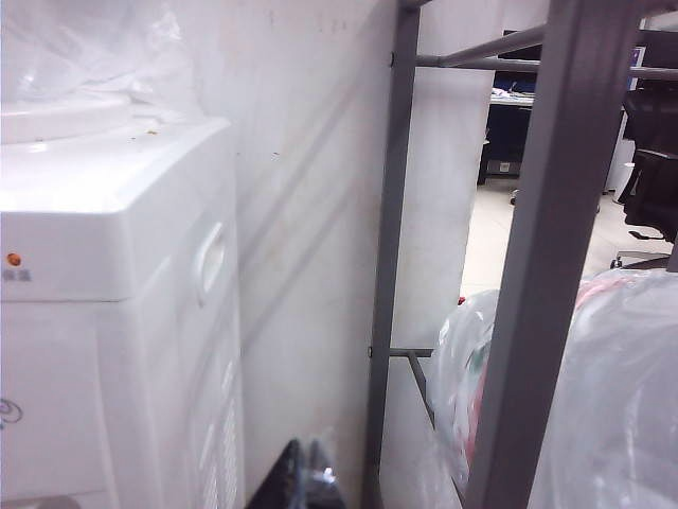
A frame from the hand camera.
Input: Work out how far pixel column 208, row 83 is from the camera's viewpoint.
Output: 451 mm.
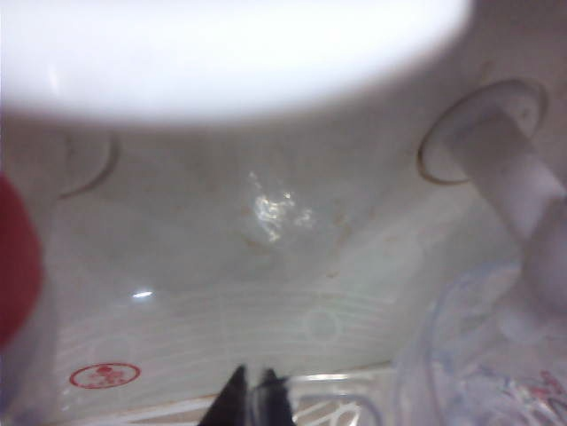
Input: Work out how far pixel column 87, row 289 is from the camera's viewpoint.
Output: 113 mm.
